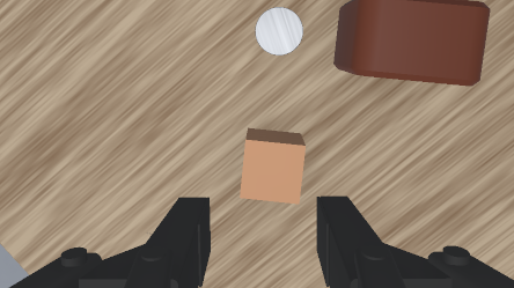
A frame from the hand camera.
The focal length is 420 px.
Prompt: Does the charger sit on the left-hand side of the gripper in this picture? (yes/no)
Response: no

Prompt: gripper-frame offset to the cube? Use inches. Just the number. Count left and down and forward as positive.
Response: [-0.1, -0.2, 1.4]

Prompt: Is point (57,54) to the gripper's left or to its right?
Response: left

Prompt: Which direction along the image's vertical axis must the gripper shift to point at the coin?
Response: up

